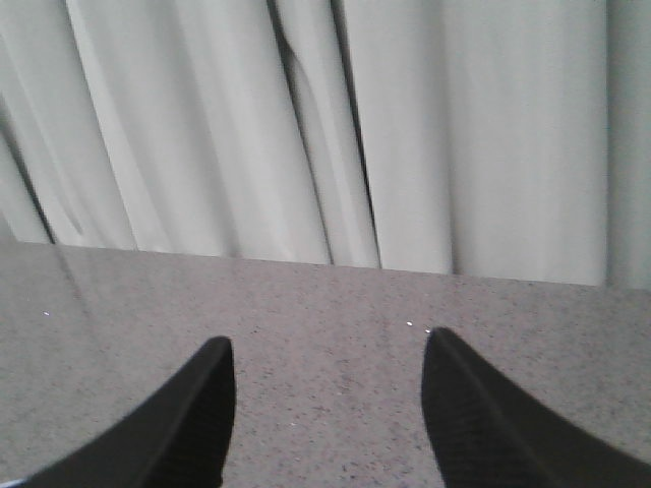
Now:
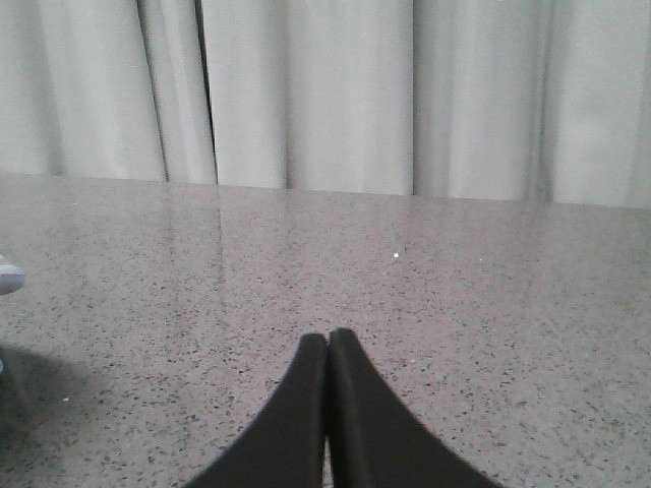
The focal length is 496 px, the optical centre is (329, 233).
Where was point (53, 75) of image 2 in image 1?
[218, 169]
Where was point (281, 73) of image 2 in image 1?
[441, 155]
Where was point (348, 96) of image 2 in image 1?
[522, 173]
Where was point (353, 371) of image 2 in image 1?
on the gripper
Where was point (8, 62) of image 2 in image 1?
[179, 164]
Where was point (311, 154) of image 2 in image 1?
[480, 231]
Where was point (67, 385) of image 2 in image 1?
out of view
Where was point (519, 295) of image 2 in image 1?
out of view
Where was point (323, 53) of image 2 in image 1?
[490, 130]
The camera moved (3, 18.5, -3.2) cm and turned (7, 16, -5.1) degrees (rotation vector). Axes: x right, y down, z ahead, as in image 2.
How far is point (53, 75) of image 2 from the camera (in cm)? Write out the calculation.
Match in image 1: (218, 169)
Lens distortion: small
With the camera's turn undone = (218, 169) rotated by (-7, -16, 5.1) degrees = (65, 210)
Parallax in y = 210 - 75 = 135 px
Pixels from centre = 210 - 233 = -23 px
Depth = (focal length · move down - pixels from centre · move ahead) / parallax = (496 · 18.5 - (-23) · (-3.2)) / 135 = (9176 - 73.6) / 135 = 9102.4 / 135 = 67.4 cm
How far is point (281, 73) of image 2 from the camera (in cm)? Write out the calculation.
Match in image 1: (441, 155)
Lens distortion: small
With the camera's turn undone = (441, 155) rotated by (-7, -16, 5.1) degrees = (304, 221)
Parallax in y = 221 - 73 = 148 px
Pixels from centre = 221 - 233 = -12 px
Depth = (focal length · move down - pixels from centre · move ahead) / parallax = (496 · 18.5 - (-12) · (-3.2)) / 148 = (9176 - 38.4) / 148 = 9137.6 / 148 = 61.7 cm
